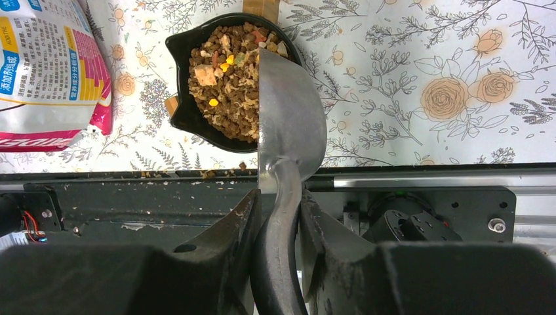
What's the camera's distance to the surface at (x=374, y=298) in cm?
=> About 4.0 centimetres.
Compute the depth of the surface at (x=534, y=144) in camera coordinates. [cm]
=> About 25.3 centimetres.
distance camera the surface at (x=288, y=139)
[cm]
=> About 14.8 centimetres.
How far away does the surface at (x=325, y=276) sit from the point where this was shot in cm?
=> About 6.3 centimetres.
